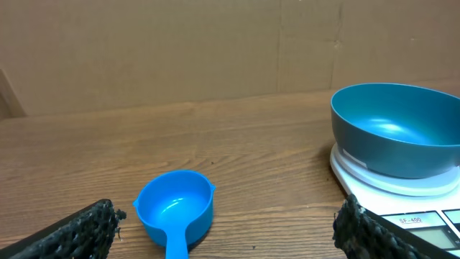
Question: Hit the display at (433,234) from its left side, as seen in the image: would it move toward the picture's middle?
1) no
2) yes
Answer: 1) no

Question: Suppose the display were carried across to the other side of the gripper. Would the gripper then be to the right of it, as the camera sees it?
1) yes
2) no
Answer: 1) yes

